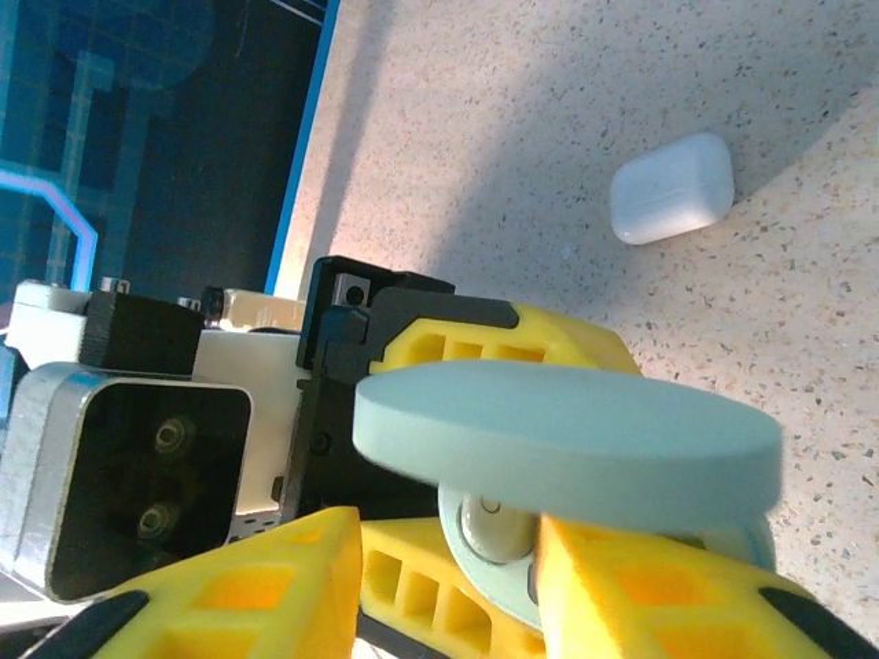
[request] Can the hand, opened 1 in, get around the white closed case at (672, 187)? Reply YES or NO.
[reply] NO
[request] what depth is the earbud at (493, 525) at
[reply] Approximately 99 mm.
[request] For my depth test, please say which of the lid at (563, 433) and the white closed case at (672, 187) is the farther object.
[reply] The white closed case is the farther one.
